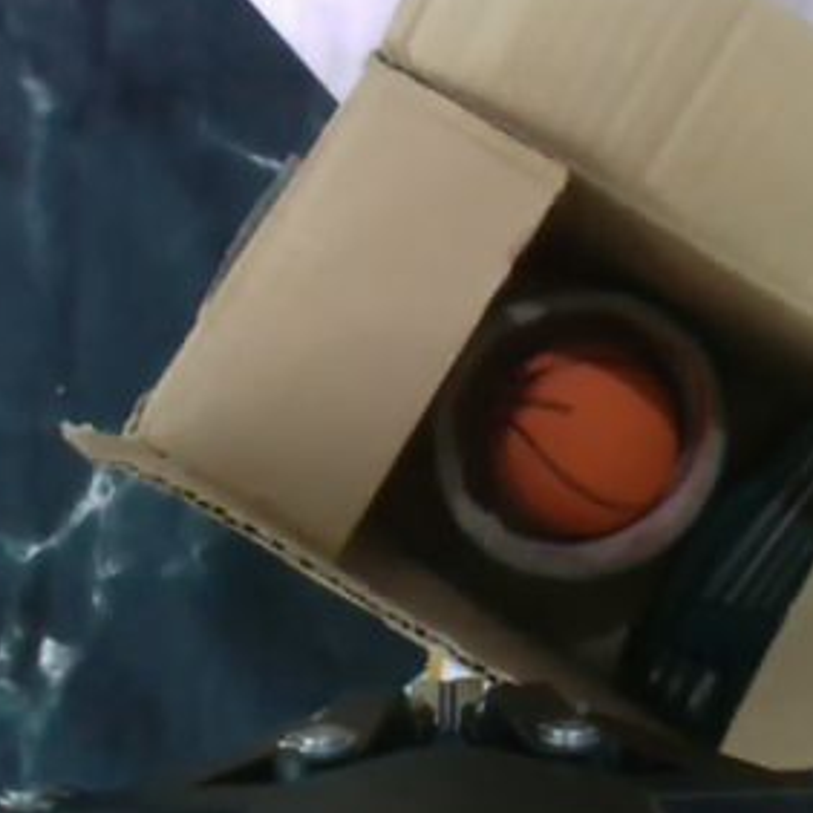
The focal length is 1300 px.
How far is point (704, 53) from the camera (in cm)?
28.2
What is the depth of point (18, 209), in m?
0.444
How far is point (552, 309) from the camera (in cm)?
37.4
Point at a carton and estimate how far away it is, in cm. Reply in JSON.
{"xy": [606, 113], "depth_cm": 29.3}
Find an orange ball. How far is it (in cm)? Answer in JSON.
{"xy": [586, 439], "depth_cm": 38.2}
